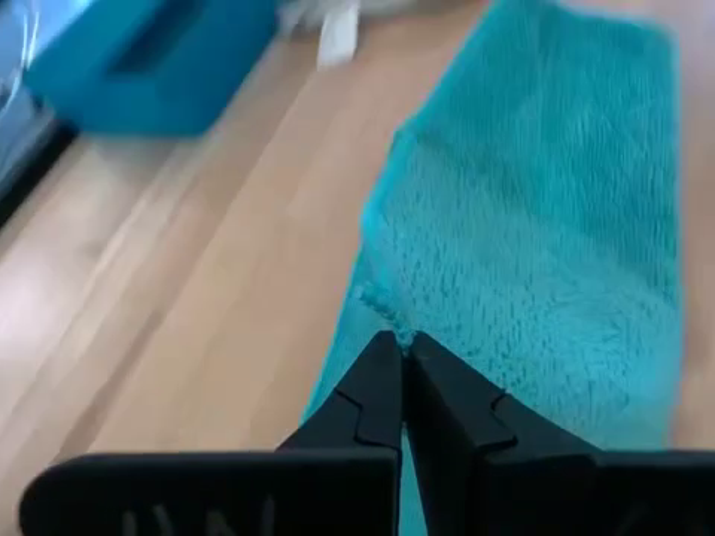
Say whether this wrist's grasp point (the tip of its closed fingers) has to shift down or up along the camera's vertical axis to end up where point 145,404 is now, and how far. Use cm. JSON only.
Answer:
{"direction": "down", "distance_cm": 5.9}

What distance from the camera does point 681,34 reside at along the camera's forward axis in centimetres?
30.1

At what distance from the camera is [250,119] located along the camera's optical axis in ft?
1.312

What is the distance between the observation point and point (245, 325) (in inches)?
11.17

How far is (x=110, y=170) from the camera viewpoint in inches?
16.79

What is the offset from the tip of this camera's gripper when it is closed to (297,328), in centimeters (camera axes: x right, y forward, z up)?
(-4.2, 16.2, -1.4)

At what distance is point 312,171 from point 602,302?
0.207 m

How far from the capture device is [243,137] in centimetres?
39.0

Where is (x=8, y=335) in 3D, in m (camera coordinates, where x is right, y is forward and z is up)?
(-0.257, 0.347, -0.050)

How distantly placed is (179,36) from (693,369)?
21.74 inches

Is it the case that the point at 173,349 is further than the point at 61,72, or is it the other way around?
the point at 61,72

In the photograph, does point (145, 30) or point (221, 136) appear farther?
point (145, 30)

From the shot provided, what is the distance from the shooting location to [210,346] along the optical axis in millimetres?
283

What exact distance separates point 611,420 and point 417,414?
0.139 meters

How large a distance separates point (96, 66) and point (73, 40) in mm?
28

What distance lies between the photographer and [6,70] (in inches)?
121.19

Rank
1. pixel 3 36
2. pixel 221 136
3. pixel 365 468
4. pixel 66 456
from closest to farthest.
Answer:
pixel 365 468, pixel 66 456, pixel 221 136, pixel 3 36

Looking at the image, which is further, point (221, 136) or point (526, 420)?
point (221, 136)

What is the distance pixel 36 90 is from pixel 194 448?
37.3 centimetres

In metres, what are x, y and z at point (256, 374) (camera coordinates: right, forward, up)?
(-0.055, 0.263, -0.058)

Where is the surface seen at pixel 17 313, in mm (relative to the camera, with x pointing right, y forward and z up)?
(-258, 358, -34)

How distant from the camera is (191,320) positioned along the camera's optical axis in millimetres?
299

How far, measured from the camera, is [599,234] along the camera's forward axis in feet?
0.751

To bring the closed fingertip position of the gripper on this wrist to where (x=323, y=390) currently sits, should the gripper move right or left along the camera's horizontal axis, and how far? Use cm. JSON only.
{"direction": "left", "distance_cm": 2.5}

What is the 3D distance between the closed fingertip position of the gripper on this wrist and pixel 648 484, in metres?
0.075

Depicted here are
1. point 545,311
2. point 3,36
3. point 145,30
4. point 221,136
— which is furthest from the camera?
point 3,36

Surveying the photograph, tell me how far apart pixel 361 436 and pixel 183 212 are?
33.4 cm
